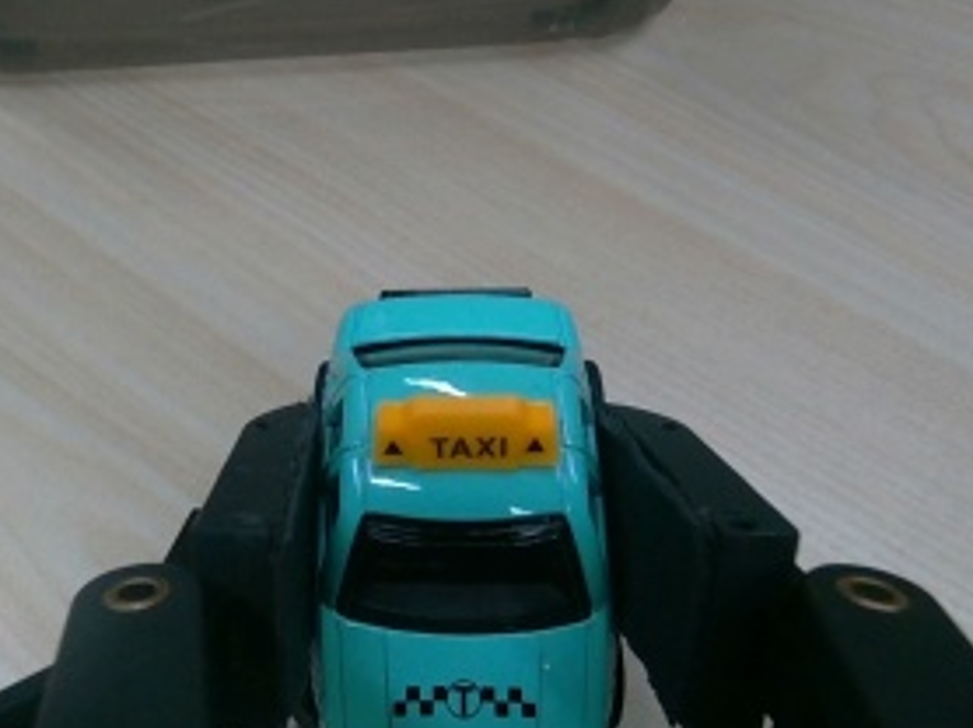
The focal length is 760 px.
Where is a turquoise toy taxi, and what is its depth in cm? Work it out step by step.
Pixel: (460, 554)
Opposite edges: (323, 540), (603, 540)
Size in pixels = 603 - 323 = 280 px
Actual size: about 3.1 cm
Depth = focal length * actual size / size in pixels = 760 * 3.1 / 280 = 8.4 cm
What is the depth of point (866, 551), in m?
0.130
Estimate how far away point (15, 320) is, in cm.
15.1
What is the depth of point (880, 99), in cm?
18.0
